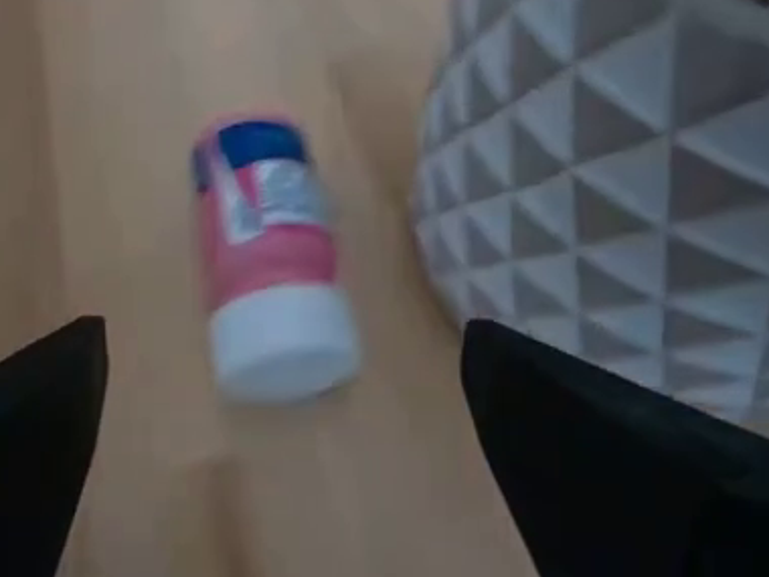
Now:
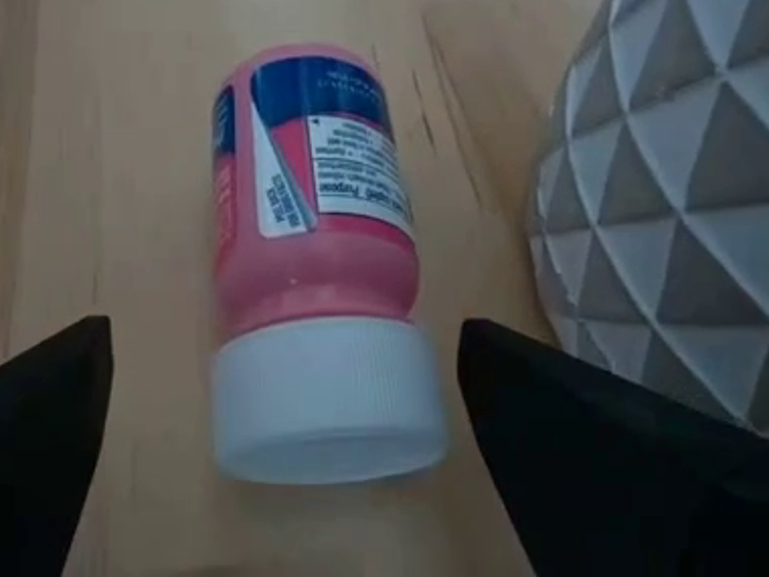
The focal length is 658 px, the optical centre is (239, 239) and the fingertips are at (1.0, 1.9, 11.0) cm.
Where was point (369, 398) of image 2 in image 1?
[309, 332]
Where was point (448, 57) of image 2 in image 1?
[350, 98]
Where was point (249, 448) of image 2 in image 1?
[238, 372]
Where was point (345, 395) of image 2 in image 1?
[294, 332]
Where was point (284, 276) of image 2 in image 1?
[248, 265]
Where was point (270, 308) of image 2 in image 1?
[242, 285]
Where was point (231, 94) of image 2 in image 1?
[202, 151]
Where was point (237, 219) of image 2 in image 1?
[216, 233]
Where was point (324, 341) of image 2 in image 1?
[278, 301]
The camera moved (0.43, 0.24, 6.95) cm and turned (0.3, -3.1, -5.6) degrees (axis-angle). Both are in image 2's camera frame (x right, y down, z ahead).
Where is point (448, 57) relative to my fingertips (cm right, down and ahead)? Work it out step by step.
Same point in image 1: (350, 98)
Lens distortion: small
Corrected for the turn = (350, 98) rotated by (-0.3, 3.1, 5.6) degrees = (400, 113)
Parallax in y = 113 - 57 = 56 px
Pixels from centre = 113 - 239 = -126 px
Depth = (focal length × move down - pixels from centre × move ahead) / parallax = (658 × 0.24 - (-126) × 6.95) / 56 = (157.92 - (-875.7)) / 56 = 1033.62 / 56 = 18.5 cm
Right of the camera = (x - centre x) × depth / focal length = (448 - 239) × 18.5 / 658 = 5.9 cm
Down from the camera = (y - centre y) × depth / focal length = (57 - 239) × 18.5 / 658 = -5.1 cm
From the fingertips = (right, down, depth) - fingertips = (5.9, -5.1, 18.5) - (1.0, 1.9, 11.0) = (4.9, -7.0, 7.5) cm
Would closing now pinch that exact spot? no
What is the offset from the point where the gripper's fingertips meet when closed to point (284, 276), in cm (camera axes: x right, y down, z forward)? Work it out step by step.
Same point in image 1: (248, 265)
Lens distortion: small
Corrected for the turn = (248, 265) rotated by (-0.3, 3.1, 5.6) degrees = (281, 271)
Parallax in y = 271 - 276 = -5 px, too small to triangulate
Estimated depth ≈ 10.1 cm
Right of the camera = (x - centre x) × depth / focal length = (284 - 239) × 10.1 / 658 = 0.7 cm
Down from the camera = (y - centre y) × depth / focal length = (276 - 239) × 10.1 / 658 = 0.6 cm
From the fingertips = (right, down, depth) - fingertips = (0.7, 0.6, 10.1) - (1.0, 1.9, 11.0) = (-0.3, -1.3, -0.9) cm
Would closing now pinch that exact spot? maybe
